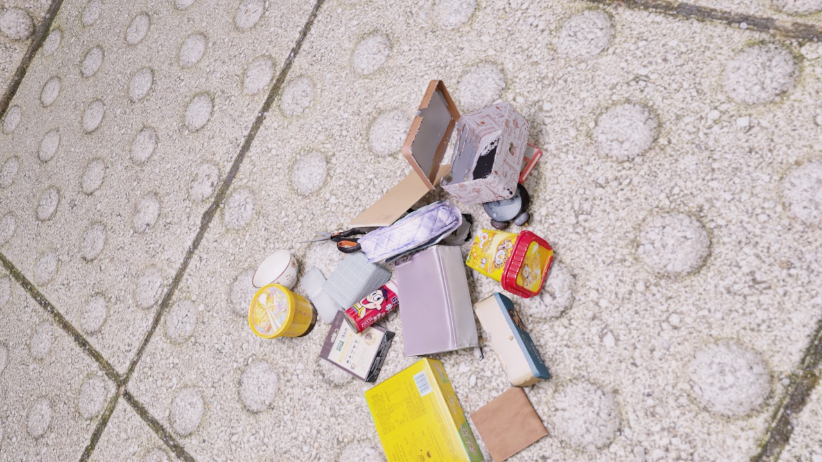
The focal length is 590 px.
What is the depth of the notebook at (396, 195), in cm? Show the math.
Edge pixels: (348, 226), (449, 165)
Physical span ≈ 23.9 cm
Span in the image = √((449 − 348)² + (226 − 165)²) = 118 px
Distance = focal length × physical span / span in the image = 590 × 23.9 / 118 = 119.5 cm
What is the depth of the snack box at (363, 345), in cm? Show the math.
Edge pixels: (327, 334), (385, 359)
Physical span ≈ 13.2 cm
Span in the image = √((385 − 327)² + (359 − 334)²) = 63 px
Distance = focal length × physical span / span in the image = 590 × 13.2 / 63 = 123.6 cm
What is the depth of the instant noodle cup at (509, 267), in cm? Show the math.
Edge pixels: (472, 243), (547, 273)
Physical span ≈ 15.1 cm
Span in the image = √((547 − 472)² + (273 − 243)²) = 81 px
Distance = focal length × physical span / span in the image = 590 × 15.1 / 81 = 110.0 cm
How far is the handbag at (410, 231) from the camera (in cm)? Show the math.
Edge pixels: (365, 255), (459, 210)
Physical span ≈ 20.6 cm
Span in the image = √((459 − 365)² + (255 − 210)²) = 104 px
Distance = focal length × physical span / span in the image = 590 × 20.6 / 104 = 116.9 cm
